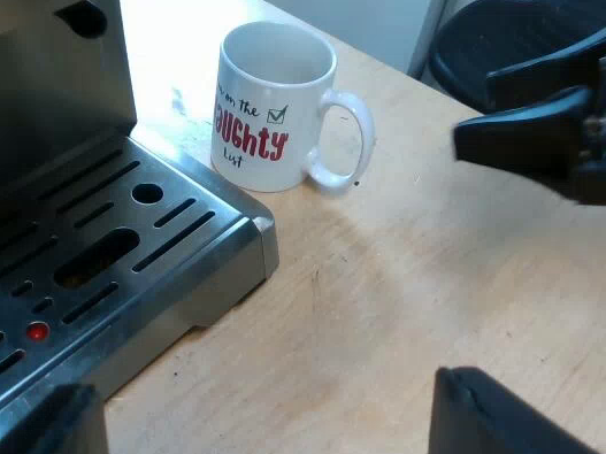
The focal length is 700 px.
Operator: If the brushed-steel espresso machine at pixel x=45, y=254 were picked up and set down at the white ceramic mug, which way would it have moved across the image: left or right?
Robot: right
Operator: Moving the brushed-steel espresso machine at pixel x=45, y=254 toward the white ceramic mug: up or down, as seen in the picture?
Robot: up
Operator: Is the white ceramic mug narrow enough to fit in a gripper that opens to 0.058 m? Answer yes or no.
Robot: no
